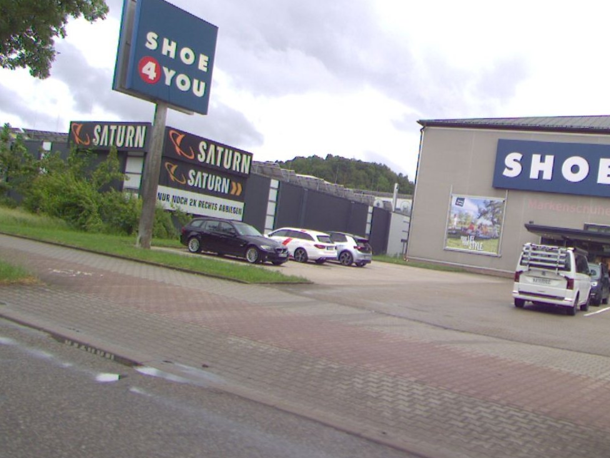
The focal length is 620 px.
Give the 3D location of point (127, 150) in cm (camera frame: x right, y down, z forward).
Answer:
(-1001, -436, 3872)

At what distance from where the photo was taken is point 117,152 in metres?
33.7

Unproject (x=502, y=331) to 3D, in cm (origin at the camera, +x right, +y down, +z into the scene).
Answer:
(405, 202, 1215)

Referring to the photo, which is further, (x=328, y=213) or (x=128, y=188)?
(x=328, y=213)

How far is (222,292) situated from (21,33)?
959cm

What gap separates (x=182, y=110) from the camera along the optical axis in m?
22.8

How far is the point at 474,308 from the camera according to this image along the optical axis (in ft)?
54.1

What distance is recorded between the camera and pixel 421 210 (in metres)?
44.7

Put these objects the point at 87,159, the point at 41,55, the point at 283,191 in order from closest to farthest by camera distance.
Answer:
the point at 41,55 < the point at 87,159 < the point at 283,191

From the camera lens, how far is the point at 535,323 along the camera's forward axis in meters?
14.1

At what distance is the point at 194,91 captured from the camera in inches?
877

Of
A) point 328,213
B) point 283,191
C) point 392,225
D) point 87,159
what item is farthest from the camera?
point 392,225

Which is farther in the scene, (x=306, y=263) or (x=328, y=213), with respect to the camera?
(x=328, y=213)

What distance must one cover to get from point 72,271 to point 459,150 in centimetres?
3355

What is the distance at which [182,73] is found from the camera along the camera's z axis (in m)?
21.9

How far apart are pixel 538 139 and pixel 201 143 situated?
21966 millimetres

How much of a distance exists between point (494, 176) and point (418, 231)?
22.8 ft

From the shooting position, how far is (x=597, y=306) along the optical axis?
22707mm

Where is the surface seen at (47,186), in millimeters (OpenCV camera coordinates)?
(-11948, -1872, 32338)

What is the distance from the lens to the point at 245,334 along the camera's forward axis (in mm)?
8952

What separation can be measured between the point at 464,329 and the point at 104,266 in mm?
9381

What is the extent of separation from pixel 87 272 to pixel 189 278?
225 centimetres

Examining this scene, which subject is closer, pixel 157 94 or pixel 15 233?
pixel 157 94
